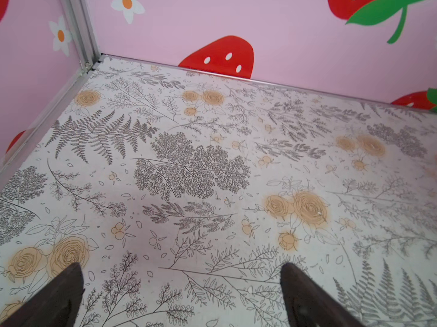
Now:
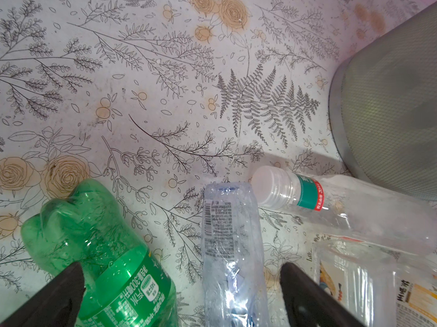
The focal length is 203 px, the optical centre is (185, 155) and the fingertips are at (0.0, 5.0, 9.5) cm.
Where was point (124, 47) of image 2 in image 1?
[212, 281]
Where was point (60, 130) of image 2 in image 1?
out of view
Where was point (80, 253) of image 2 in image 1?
out of view
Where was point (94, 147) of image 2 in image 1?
out of view
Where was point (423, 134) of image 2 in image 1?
out of view
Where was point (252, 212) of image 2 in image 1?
out of view
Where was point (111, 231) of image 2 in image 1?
out of view
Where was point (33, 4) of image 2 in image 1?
[131, 257]
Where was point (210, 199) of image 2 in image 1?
out of view
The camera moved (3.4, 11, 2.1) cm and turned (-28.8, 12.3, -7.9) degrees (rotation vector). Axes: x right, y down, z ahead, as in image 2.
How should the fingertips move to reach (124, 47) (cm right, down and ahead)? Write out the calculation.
In image 1: (212, 281)
Lens distortion: small, but non-square pixels can throw off triangulation
Depth ≈ 20.9 cm
Right of the camera ≈ -6.3 cm
Down from the camera ≈ -10.5 cm
From the fingertips = (right, down, depth) − fingertips = (-6.3, -10.5, 20.9) − (0.0, 5.0, 9.5) = (-6.3, -15.5, 11.4) cm
Between the fingers? no
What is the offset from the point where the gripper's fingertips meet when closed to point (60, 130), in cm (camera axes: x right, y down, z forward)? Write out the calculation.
In image 1: out of view, so can't triangulate
Depth ≈ 18.3 cm
Right of the camera ≈ -11.2 cm
Down from the camera ≈ -2.1 cm
From the fingertips = (right, down, depth) − fingertips = (-11.2, -2.1, 18.3) − (0.0, 5.0, 9.5) = (-11.2, -7.1, 8.8) cm
Between the fingers? no
